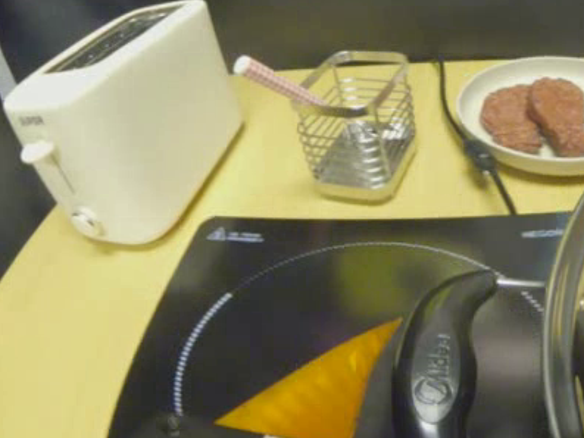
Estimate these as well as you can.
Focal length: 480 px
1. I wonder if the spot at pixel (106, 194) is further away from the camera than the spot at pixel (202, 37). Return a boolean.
False
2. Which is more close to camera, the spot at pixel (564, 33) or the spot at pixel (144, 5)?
The spot at pixel (564, 33).
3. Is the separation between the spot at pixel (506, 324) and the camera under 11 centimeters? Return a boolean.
False
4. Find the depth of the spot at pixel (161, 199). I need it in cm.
Around 43.6 centimeters.
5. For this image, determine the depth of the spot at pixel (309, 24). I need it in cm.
Around 57.4 centimeters.
